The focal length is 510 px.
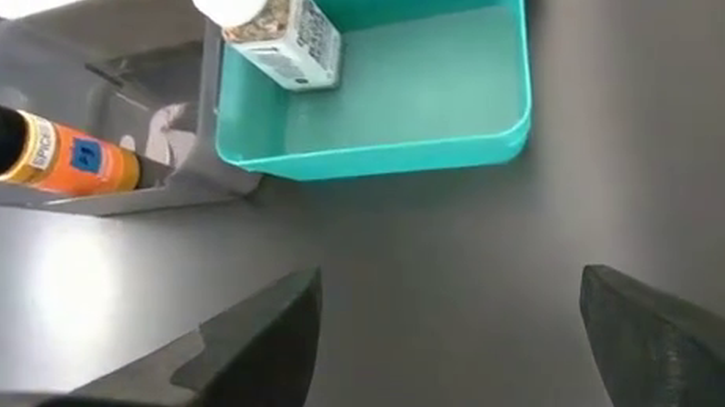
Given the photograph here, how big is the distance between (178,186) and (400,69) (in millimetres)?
165

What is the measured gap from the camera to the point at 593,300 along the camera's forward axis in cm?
9.6

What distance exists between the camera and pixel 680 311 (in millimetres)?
77

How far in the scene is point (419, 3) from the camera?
340 millimetres

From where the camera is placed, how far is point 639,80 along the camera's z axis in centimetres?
29.2

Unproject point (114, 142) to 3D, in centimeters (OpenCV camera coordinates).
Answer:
(-20.5, -5.1, 43.9)

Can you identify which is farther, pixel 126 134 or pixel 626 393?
pixel 126 134

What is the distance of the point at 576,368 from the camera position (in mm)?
274

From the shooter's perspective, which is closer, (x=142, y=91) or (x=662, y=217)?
(x=662, y=217)

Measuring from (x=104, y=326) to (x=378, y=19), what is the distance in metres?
0.31

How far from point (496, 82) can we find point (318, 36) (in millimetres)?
119

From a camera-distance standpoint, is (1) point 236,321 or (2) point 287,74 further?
(2) point 287,74

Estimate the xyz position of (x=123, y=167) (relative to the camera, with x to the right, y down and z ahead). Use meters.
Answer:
(-0.180, -0.028, 0.402)

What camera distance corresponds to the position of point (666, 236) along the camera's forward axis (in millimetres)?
269

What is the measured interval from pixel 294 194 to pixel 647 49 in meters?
0.25

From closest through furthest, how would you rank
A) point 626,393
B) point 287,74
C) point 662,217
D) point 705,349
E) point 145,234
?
point 705,349, point 626,393, point 662,217, point 287,74, point 145,234

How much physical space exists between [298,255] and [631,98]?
23.6cm

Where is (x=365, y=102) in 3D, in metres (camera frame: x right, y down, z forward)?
(0.003, -0.070, 0.356)

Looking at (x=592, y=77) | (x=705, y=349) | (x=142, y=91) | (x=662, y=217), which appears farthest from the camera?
(x=142, y=91)

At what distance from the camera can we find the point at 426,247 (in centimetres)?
32.1

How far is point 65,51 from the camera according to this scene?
423 millimetres

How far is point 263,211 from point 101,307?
0.15 metres

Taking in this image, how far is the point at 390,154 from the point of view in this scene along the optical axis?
286 mm
